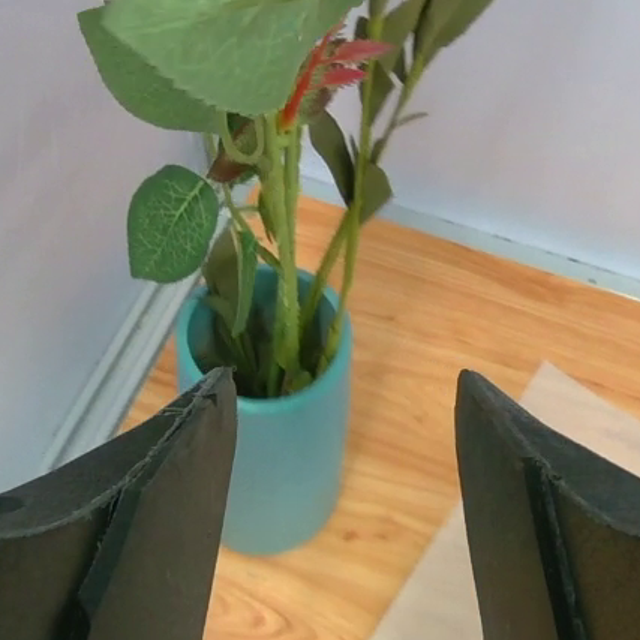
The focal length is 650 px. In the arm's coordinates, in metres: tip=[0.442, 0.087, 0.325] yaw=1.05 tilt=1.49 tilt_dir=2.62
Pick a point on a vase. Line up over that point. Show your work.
Vase: pixel (293, 427)
Going straight down, the gripper lands at: (309, 610)
Offset right in the image ≈ -0.014 m
Offset up in the image ≈ 0.039 m
Image right, in the arm's axes = (cos(yaw), sin(yaw)) = (cos(1.05), sin(1.05)) = (0.498, 0.867)
Image up, in the arm's axes = (-sin(yaw), cos(yaw)) = (-0.867, 0.498)
Move = offset right × image right + offset up × image up = -0.014 × (0.498, 0.867) + 0.039 × (-0.867, 0.498) = (-0.041, 0.007) m
Goal = tip + move = (0.442, 0.087) + (-0.041, 0.007) = (0.401, 0.094) m
Distance to move = √((-0.041)² + 0.007²) = 0.042 m
Lined up before moving (within 0.02 m)? 0.042 ≥ 0.02, so no
